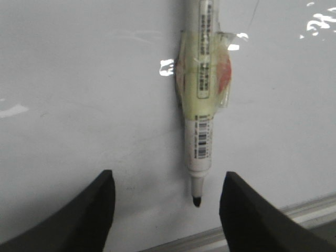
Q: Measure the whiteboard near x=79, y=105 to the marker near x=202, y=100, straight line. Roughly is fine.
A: About 7 cm.
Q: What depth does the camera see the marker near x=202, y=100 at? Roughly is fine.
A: About 12 cm.
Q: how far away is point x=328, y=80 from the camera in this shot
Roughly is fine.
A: About 16 cm.
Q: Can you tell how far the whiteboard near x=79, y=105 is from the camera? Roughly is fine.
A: About 14 cm.
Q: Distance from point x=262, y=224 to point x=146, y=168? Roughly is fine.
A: About 9 cm.
